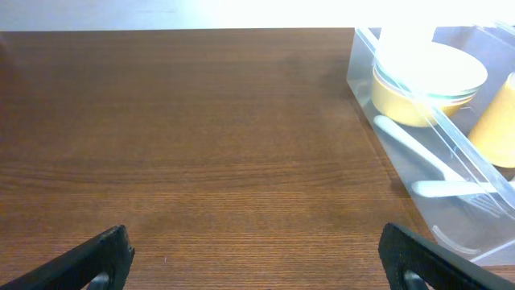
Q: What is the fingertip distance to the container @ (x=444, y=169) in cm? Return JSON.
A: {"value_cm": 19.1}
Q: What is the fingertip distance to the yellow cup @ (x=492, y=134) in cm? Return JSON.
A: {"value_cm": 31.4}
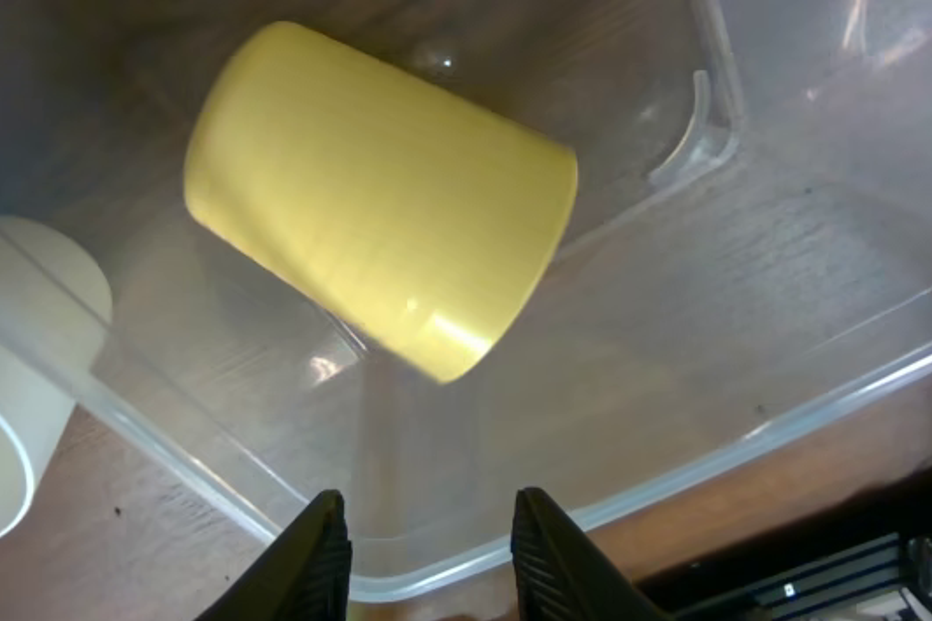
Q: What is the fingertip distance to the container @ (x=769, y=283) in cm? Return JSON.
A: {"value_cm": 19.7}
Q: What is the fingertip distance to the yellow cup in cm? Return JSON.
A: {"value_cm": 6.6}
